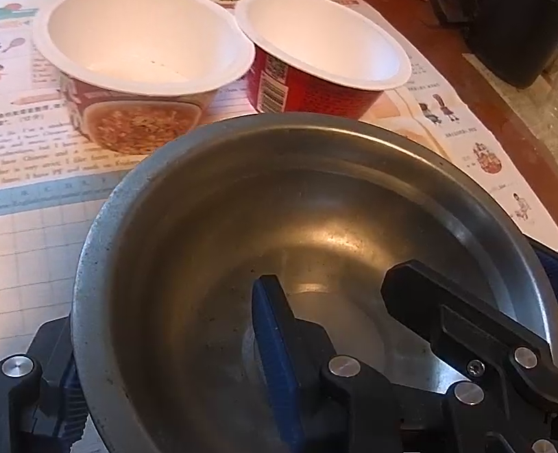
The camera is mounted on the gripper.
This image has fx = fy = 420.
**Question:** How much distance separates the camera from the spot at pixel <184, 114>? Measure in centimeters.
**Answer:** I'd say 18.3 cm.

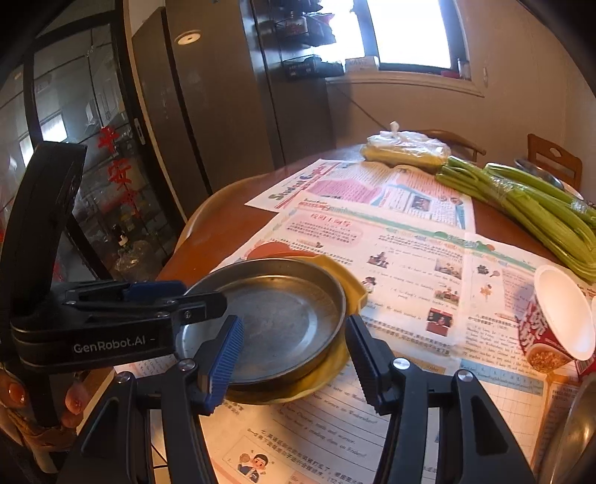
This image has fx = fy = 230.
**Question:** How much distance separates the camera from the spot at pixel <283, 287>? Measure in centimeters.
**Answer:** I'd say 19.3 cm.

